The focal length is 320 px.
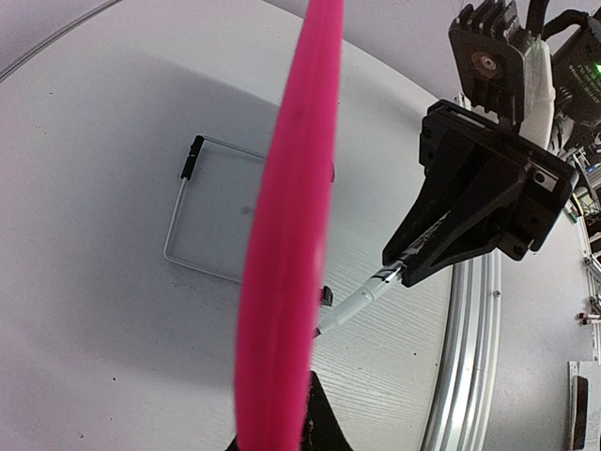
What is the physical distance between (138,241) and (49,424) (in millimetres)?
197

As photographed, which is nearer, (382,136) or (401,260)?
(401,260)

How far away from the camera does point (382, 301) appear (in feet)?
1.146

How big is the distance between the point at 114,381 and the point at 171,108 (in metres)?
0.314

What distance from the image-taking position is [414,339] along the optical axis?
1.118 ft

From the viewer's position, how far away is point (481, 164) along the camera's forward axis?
0.155m

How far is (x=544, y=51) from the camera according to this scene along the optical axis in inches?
3.56

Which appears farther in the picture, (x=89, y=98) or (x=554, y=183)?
(x=89, y=98)

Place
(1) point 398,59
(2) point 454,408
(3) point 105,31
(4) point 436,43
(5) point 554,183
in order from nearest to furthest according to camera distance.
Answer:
(5) point 554,183
(2) point 454,408
(3) point 105,31
(4) point 436,43
(1) point 398,59

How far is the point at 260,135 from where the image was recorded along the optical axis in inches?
15.61

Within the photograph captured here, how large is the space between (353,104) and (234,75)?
0.649 ft

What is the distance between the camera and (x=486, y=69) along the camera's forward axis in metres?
0.106

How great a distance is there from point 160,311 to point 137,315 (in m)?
0.021

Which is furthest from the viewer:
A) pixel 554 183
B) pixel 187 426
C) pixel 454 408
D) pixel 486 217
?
pixel 454 408

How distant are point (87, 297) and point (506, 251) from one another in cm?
33.4

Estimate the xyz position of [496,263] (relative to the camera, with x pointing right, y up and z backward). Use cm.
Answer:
(32.4, -7.0, -43.5)

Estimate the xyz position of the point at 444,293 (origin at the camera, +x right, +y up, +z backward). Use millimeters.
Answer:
(203, -99, -387)

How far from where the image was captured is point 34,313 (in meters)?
0.218

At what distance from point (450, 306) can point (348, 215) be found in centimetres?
18.7

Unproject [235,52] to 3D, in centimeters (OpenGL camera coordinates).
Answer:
(-9.1, 26.7, -45.7)

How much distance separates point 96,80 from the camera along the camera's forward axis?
0.348 meters

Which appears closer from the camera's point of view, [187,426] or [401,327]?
[187,426]

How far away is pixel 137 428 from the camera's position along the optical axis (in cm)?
21.1
